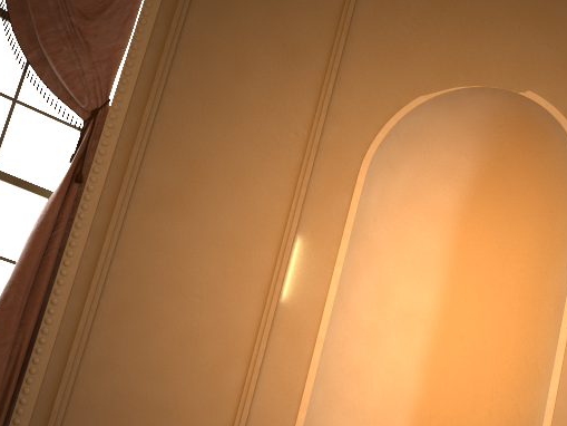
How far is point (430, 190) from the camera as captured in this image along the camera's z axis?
4.41 m

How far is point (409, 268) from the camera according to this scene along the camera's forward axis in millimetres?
4318

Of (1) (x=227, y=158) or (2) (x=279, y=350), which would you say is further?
(1) (x=227, y=158)

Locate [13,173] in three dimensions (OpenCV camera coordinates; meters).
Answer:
(-1.05, -0.14, 4.19)

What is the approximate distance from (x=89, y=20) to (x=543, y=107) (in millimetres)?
1852

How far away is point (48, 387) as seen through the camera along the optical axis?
3.81 meters

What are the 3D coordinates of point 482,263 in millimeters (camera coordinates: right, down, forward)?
(879, 218, 4328)

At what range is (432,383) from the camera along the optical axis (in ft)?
13.7

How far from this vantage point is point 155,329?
3.92m

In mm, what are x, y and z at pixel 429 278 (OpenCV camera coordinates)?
(639, 282, 4331)

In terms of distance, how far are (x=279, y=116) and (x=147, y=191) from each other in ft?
2.03

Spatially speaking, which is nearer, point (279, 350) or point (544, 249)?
point (279, 350)

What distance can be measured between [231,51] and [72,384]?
4.93 ft

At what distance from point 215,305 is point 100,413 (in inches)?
23.3

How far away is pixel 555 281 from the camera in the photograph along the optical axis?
13.1ft

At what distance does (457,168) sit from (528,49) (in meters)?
0.61

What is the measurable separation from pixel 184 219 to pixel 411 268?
100cm

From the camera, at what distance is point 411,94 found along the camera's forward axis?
4199 mm

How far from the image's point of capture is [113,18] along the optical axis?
4247 millimetres

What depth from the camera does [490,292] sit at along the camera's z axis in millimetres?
4259
